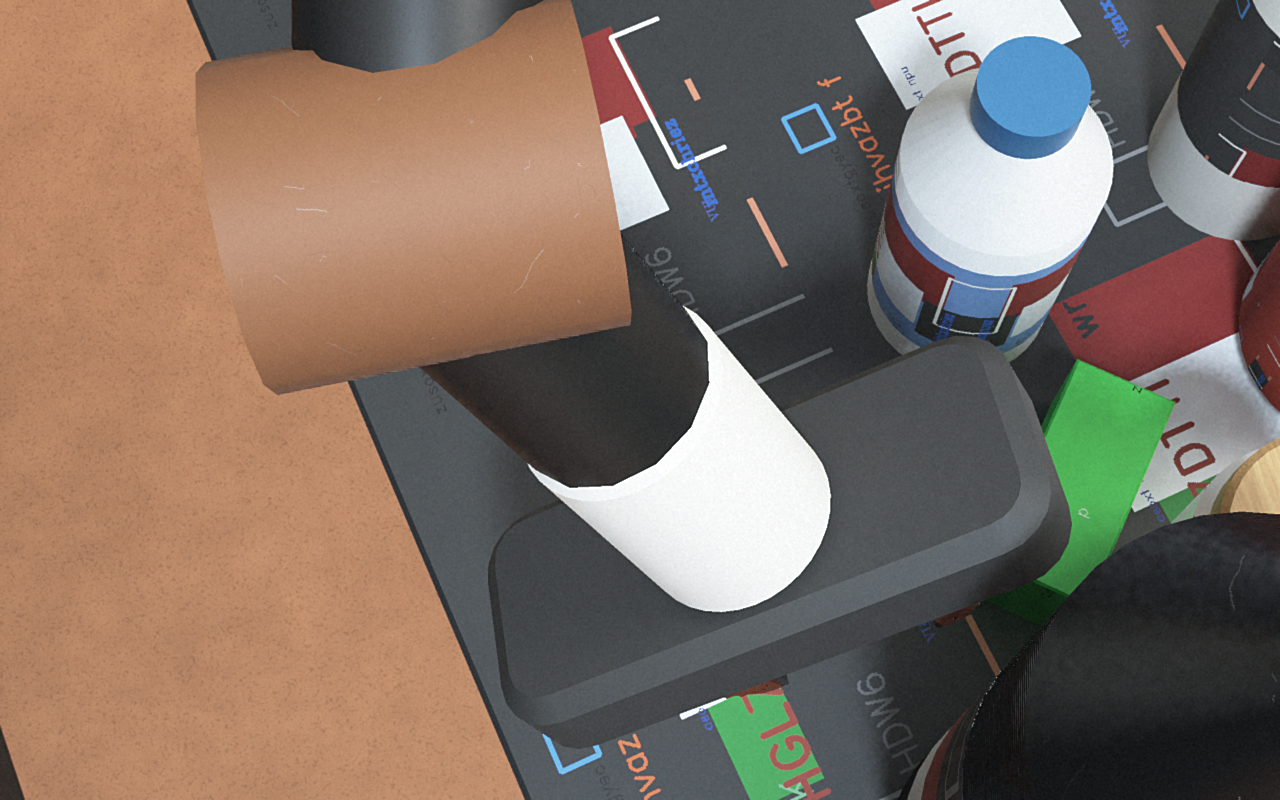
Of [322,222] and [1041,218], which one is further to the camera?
[1041,218]

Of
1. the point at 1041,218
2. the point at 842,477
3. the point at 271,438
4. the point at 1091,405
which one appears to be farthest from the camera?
the point at 271,438

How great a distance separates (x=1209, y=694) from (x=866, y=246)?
34.0cm

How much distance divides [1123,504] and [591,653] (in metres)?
0.204

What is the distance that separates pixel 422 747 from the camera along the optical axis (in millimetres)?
1341

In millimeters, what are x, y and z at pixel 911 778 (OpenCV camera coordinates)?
(80, 112, 532)

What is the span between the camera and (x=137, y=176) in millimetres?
1502

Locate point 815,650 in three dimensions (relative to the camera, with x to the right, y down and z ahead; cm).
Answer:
(3.9, 5.6, 40.0)

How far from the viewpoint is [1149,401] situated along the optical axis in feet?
1.801

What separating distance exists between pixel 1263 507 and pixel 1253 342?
0.491ft

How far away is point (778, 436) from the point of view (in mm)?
373

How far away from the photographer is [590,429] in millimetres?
331

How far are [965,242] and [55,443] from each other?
1.076m

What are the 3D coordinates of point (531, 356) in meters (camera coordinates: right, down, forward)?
(-0.019, -0.007, 0.311)

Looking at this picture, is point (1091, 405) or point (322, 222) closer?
point (322, 222)

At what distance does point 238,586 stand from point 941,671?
0.915 meters

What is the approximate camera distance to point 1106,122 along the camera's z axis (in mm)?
627

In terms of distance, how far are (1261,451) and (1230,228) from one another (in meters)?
0.174

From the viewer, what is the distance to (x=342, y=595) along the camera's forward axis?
138.0 centimetres

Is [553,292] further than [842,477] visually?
No

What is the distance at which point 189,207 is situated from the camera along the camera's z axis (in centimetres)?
149.2

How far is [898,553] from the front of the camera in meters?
0.384

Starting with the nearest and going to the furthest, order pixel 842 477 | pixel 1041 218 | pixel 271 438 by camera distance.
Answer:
1. pixel 842 477
2. pixel 1041 218
3. pixel 271 438
